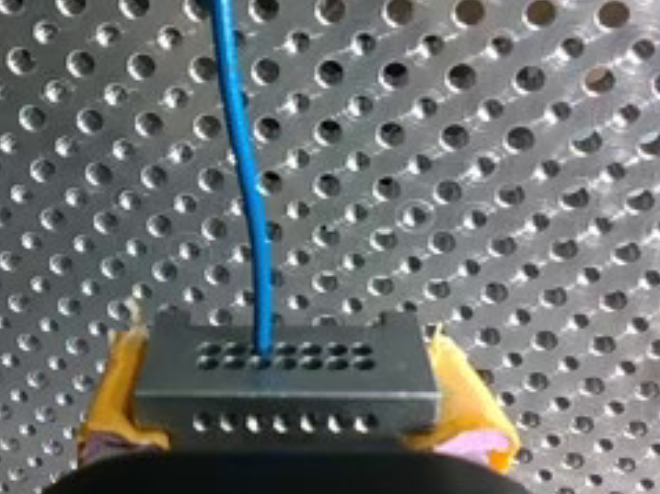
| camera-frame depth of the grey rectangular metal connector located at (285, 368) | 11.9 centimetres |
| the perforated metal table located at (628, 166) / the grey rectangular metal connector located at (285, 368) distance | 18.6 centimetres |
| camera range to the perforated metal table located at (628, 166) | 27.0 centimetres |
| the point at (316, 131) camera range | 27.1 centimetres |
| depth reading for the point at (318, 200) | 28.4 centimetres |
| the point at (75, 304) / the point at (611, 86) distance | 20.9 centimetres |
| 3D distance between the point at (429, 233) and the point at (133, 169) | 10.4 centimetres |
